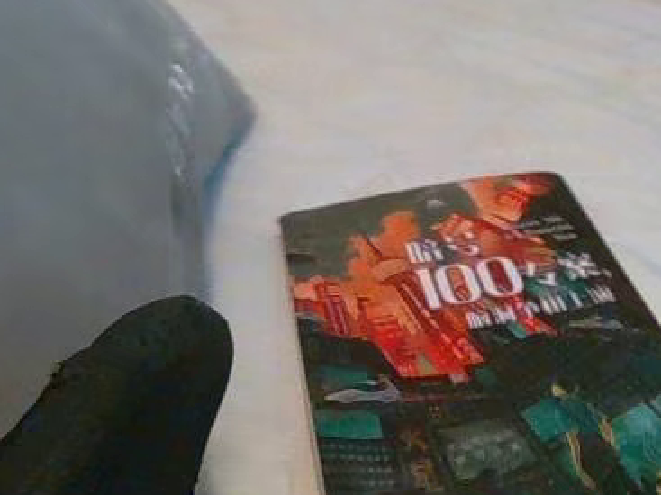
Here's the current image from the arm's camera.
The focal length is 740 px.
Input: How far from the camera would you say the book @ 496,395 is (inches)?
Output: 10.4 inches.
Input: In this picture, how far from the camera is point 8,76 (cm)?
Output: 20.6 centimetres or so.
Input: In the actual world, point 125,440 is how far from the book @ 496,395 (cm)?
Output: Just about 21.3 centimetres.
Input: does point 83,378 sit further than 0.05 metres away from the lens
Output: yes
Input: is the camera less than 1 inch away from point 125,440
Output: no
